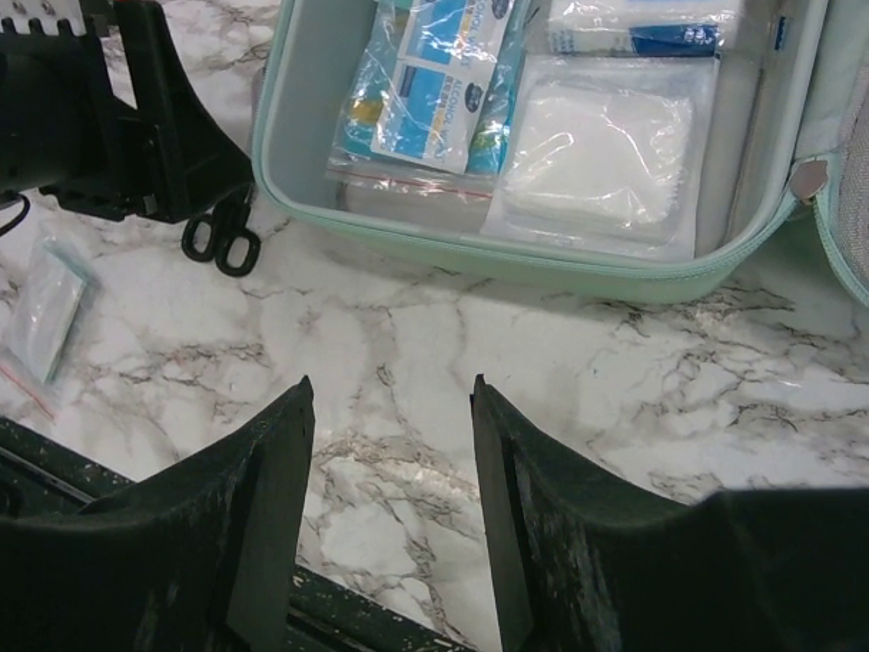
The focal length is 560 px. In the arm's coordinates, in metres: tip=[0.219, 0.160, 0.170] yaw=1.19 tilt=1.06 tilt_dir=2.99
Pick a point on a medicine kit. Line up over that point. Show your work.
Medicine kit: at (606, 136)
Spot straight below the gripper: (517, 399)
Error right in the picture: about 0.053 m
Error up in the picture: about 0.120 m
Picture right, in the arm's axes = (cos(yaw), sin(yaw)) = (cos(1.19), sin(1.19)) = (0.372, 0.928)
Picture up, in the arm's axes = (-sin(yaw), cos(yaw)) = (-0.928, 0.372)
Move = error right * picture right + error up * picture up = 0.053 * (0.372, 0.928) + 0.120 * (-0.928, 0.372) = (-0.092, 0.094) m
Target = tip + move = (0.219, 0.160) + (-0.092, 0.094) = (0.127, 0.254) m
Distance to move = sqrt((-0.092)^2 + 0.094^2) = 0.132 m
Lined up before the move (within 0.02 m)? 0.132 >= 0.02, so no
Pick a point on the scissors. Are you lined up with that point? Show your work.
Scissors: at (228, 219)
Spot straight below the gripper: (517, 399)
Error right in the picture: about -0.187 m
Error up in the picture: about 0.120 m
Picture right, in the arm's axes = (cos(yaw), sin(yaw)) = (cos(1.19), sin(1.19)) = (0.372, 0.928)
Picture up, in the arm's axes = (-sin(yaw), cos(yaw)) = (-0.928, 0.372)
Move = error right * picture right + error up * picture up = -0.187 * (0.372, 0.928) + 0.120 * (-0.928, 0.372) = (-0.181, -0.129) m
Target = tip + move = (0.219, 0.160) + (-0.181, -0.129) = (0.038, 0.031) m
Distance to move = sqrt((-0.181)^2 + (-0.129)^2) = 0.222 m
Lined up (within 0.02 m)? 0.222 >= 0.02, so no
